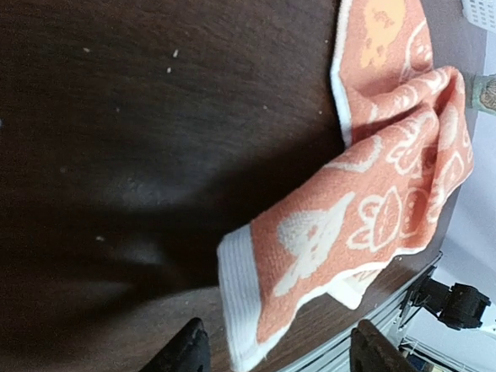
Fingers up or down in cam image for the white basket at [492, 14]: up
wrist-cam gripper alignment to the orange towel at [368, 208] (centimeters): right: 5.4, up: 0.6
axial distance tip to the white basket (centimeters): 27.4
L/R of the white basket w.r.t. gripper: right
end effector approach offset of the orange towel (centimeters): 8.4
